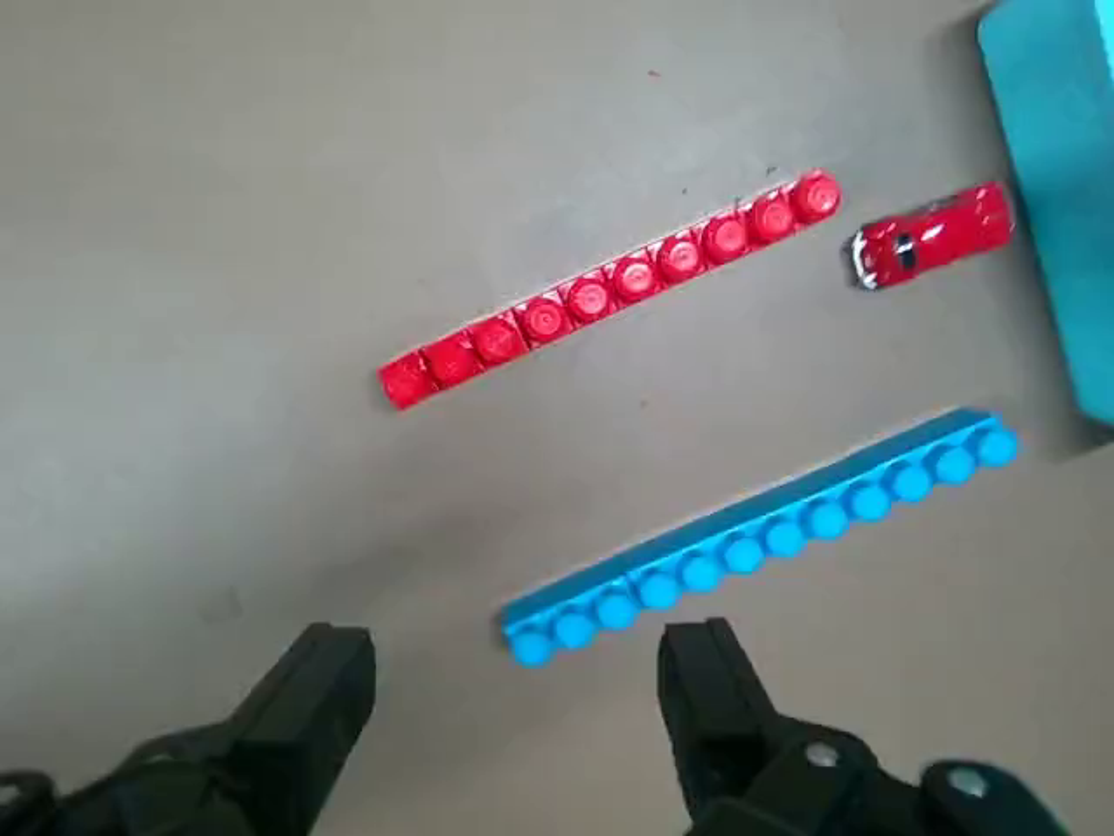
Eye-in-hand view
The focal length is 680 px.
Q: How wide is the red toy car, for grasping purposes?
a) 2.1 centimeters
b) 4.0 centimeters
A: b
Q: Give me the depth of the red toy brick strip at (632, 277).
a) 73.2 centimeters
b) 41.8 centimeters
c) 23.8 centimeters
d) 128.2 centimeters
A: b
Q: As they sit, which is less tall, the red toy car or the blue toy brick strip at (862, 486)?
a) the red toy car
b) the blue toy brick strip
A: a
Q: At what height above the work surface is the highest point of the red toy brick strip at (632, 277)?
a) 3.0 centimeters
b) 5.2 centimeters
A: b
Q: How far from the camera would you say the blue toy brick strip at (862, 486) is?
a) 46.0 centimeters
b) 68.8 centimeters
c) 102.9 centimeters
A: a
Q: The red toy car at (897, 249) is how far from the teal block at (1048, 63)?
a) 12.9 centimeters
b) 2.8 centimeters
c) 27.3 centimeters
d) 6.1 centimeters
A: a
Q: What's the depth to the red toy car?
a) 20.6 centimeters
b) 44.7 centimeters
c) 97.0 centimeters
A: b
